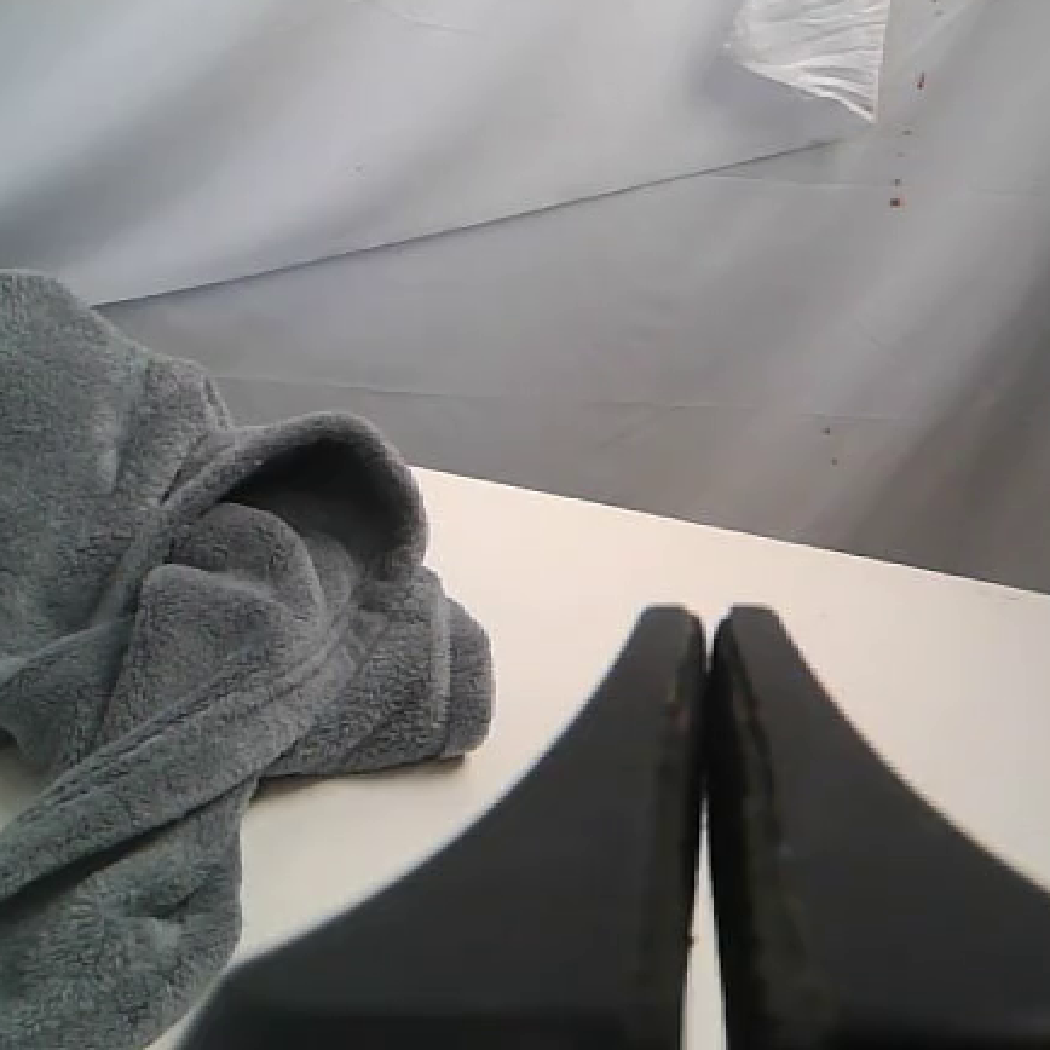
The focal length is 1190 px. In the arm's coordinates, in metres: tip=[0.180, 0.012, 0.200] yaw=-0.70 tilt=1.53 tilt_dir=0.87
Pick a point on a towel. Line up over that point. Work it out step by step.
Towel: at (136, 589)
Spot straight below the gripper: below the picture
Gap right in the picture: about -0.176 m
Gap up in the picture: about 0.290 m
Picture right, in the arm's axes = (cos(yaw), sin(yaw)) = (cos(-0.70), sin(-0.70)) = (0.765, -0.644)
Picture up, in the arm's axes = (-sin(yaw), cos(yaw)) = (0.644, 0.765)
Move = gap right * picture right + gap up * picture up = -0.176 * (0.765, -0.644) + 0.290 * (0.644, 0.765) = (0.052, 0.335) m
Target = tip + move = (0.180, 0.012) + (0.052, 0.335) = (0.232, 0.347) m
Length of the move = sqrt(0.052^2 + 0.335^2) = 0.339 m
Lined up before the move (within 0.02 m)? 0.339 >= 0.02, so no
